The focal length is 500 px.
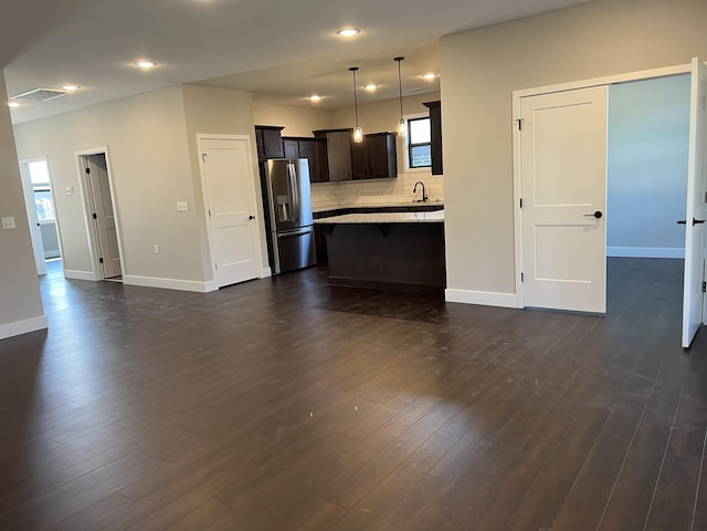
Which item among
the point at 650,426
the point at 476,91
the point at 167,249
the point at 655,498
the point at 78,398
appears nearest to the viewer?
the point at 655,498

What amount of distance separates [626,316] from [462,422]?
2.48m

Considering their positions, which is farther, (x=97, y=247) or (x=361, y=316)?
(x=97, y=247)

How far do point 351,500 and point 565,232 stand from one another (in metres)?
3.34

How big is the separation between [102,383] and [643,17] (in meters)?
4.99

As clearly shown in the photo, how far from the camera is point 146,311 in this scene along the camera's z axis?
19.3 ft

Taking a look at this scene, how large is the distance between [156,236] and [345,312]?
345 cm

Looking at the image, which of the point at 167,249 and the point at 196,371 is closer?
the point at 196,371

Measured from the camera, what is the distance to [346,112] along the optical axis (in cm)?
949

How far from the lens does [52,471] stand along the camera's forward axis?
2523 millimetres

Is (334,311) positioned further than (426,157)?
No

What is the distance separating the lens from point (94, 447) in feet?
9.00

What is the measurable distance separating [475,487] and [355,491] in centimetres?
52

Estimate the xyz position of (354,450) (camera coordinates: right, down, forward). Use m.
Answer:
(0.00, 0.93, 2.51)

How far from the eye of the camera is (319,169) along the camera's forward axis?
30.0 feet

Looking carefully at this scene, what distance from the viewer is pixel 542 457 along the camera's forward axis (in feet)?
7.66

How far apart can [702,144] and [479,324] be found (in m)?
2.11

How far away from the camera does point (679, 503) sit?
6.43 ft

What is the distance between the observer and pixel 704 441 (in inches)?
93.4

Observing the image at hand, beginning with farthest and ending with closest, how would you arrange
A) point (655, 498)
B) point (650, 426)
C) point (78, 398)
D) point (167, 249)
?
point (167, 249) > point (78, 398) > point (650, 426) > point (655, 498)

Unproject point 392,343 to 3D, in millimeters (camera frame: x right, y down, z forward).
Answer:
(321, 637, 4102)

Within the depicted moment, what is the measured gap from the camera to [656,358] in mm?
3418

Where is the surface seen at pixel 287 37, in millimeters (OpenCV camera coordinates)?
(-597, -2071, 4551)
